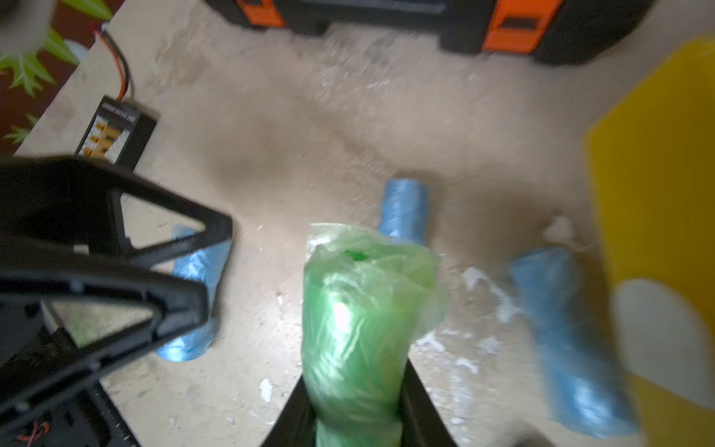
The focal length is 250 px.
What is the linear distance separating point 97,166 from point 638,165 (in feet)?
0.842

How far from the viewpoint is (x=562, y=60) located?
0.640 feet

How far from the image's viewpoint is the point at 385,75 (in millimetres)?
244

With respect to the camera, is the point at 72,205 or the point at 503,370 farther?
the point at 503,370

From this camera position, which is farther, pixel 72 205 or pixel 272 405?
pixel 272 405

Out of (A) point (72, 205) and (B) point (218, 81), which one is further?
(B) point (218, 81)

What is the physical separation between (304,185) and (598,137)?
0.686 feet

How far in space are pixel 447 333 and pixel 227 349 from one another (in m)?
0.199

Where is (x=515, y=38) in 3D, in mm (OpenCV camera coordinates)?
(120, -129, 188)

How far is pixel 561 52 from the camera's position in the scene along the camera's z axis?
18.9 centimetres

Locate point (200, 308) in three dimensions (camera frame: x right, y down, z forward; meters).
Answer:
(-0.053, 0.027, 0.086)

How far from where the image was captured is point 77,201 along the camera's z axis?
0.431ft

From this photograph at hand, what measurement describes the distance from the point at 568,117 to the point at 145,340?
0.298 m

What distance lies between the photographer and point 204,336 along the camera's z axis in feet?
0.730

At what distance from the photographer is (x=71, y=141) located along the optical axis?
31.3cm

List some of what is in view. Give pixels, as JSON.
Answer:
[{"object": "cable", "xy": [120, 69]}]

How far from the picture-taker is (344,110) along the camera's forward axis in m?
0.247

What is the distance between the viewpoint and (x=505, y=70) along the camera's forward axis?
0.221 meters
